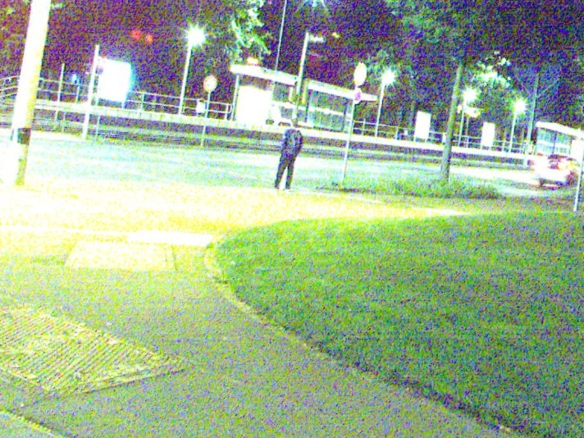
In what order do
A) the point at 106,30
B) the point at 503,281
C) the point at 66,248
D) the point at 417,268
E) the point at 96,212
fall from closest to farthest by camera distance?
the point at 503,281
the point at 417,268
the point at 66,248
the point at 96,212
the point at 106,30

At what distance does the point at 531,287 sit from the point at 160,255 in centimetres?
395

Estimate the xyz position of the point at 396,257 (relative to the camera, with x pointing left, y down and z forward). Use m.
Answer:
(-1.00, 0.35, 7.69)

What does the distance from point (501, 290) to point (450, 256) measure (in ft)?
3.80

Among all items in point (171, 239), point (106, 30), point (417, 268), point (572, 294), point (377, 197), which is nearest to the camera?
point (572, 294)

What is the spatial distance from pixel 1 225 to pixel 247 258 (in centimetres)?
315

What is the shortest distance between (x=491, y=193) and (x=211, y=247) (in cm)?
1663

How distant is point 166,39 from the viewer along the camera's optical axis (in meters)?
58.7

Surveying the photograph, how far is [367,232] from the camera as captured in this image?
9.57 metres

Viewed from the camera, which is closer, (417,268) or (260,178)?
(417,268)

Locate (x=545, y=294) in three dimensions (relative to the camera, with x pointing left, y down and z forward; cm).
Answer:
(-195, 57, 607)

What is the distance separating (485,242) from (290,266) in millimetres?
1889

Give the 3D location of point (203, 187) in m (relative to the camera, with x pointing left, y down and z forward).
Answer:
(1.93, -0.71, 18.89)

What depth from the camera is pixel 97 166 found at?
69.7 feet

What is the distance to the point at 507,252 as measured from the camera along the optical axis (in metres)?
7.28

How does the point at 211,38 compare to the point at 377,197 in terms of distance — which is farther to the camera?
the point at 211,38

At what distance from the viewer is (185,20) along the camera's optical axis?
193 feet

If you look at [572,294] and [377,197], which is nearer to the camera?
[572,294]

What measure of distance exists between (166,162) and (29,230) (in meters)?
15.6

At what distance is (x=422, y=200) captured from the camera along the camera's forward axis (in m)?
20.6

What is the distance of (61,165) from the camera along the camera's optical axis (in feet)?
67.1

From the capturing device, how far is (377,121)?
73.7m

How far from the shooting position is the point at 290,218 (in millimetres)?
13002
